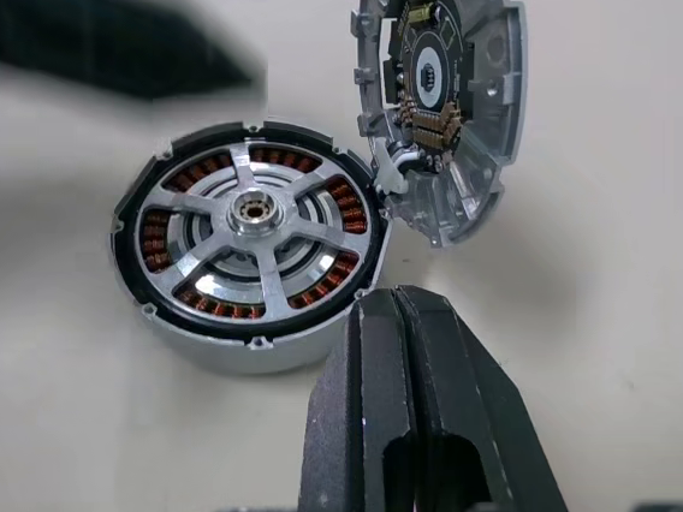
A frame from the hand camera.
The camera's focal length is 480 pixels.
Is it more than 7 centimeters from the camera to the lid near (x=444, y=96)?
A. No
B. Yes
B

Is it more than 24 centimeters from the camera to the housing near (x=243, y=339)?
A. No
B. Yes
A

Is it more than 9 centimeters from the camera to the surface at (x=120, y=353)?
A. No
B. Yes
B

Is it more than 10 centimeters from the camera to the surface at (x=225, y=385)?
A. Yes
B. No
A

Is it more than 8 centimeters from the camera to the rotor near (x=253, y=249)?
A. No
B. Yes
B

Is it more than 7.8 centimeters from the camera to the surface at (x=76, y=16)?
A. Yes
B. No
A

